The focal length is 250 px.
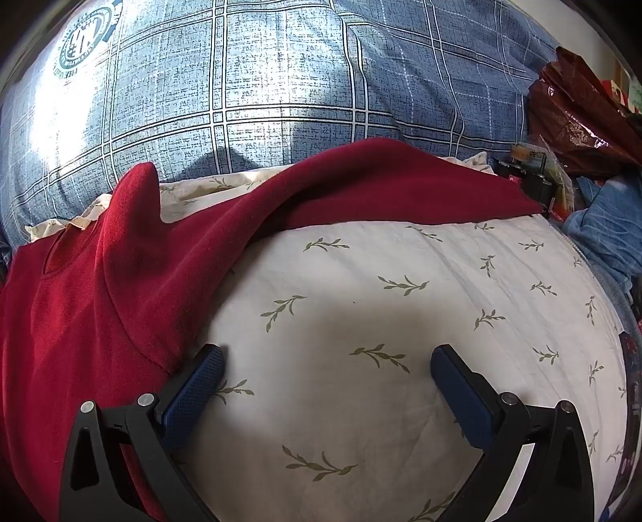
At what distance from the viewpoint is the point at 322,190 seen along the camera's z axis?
16.4 cm

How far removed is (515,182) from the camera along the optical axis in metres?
0.26

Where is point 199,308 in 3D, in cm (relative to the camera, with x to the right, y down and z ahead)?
(-5.8, 1.7, 10.4)

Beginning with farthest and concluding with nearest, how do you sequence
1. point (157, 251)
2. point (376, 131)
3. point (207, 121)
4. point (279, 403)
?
point (376, 131) > point (207, 121) > point (157, 251) > point (279, 403)

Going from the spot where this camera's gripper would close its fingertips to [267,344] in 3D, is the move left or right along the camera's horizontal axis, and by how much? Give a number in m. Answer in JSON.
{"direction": "left", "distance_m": 0.026}

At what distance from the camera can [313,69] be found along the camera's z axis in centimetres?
19.4

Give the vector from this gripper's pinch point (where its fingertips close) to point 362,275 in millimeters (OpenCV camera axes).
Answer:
(20, -35, 3)

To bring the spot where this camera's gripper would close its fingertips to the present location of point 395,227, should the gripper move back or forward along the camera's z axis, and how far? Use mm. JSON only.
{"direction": "forward", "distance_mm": 32}

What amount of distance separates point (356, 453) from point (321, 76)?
301 mm

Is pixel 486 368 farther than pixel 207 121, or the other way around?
pixel 207 121

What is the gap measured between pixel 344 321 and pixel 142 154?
287 mm

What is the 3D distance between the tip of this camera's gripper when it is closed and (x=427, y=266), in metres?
0.07

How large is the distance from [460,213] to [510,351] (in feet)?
0.41

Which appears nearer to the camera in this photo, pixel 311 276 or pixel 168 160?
pixel 311 276

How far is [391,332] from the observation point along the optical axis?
0.357 feet

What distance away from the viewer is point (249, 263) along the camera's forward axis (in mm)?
137

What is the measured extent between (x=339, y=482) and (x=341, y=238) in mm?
130

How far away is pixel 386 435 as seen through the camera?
0.08 metres

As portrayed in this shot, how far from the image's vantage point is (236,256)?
123mm

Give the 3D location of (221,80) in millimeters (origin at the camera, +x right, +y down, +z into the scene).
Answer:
(-111, -205, 187)

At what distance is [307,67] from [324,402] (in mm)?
287

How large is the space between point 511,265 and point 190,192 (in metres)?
0.29

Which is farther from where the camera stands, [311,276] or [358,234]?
[358,234]

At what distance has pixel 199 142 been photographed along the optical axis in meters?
0.22

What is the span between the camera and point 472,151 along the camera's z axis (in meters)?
0.27

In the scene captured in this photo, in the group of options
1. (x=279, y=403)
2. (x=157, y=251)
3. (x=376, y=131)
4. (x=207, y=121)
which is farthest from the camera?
(x=376, y=131)

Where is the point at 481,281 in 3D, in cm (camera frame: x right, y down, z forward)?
(9.8, 0.5, 13.1)
